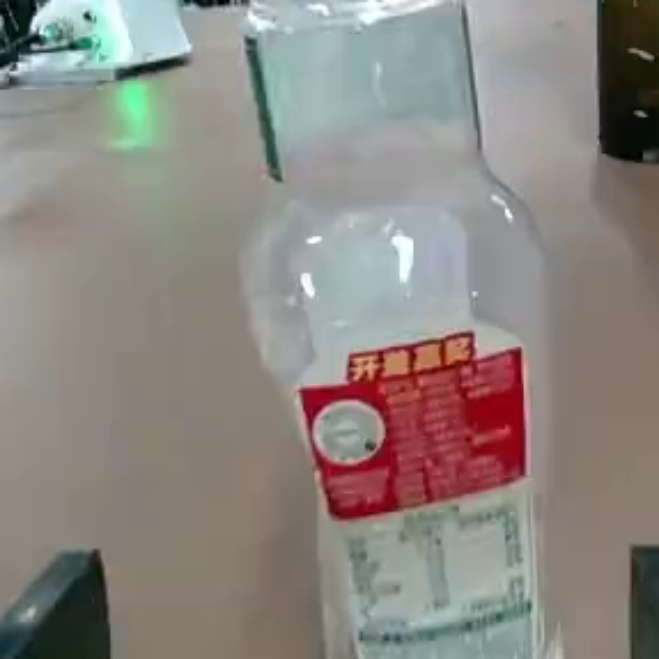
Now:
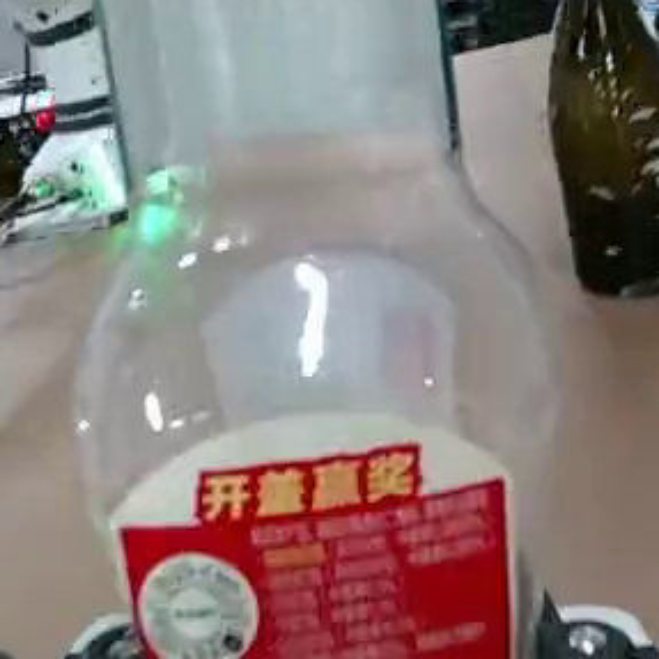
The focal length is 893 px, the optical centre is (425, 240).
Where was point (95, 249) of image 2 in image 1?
[95, 98]
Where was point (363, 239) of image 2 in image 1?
moved
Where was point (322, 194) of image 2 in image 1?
moved
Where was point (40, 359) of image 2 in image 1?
[49, 168]
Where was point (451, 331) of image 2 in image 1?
moved
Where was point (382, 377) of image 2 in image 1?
moved
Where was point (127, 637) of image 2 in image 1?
on the gripper
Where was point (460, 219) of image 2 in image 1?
moved
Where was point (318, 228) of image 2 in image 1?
moved
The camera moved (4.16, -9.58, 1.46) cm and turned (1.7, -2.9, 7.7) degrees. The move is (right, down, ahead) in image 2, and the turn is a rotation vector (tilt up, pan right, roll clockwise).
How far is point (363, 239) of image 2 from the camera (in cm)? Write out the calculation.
Same point in image 1: it moved, so can't triangulate
Depth ~ 9.4 cm
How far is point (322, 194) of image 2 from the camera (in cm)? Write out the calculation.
Same point in image 1: it moved, so can't triangulate
Depth ~ 9.4 cm
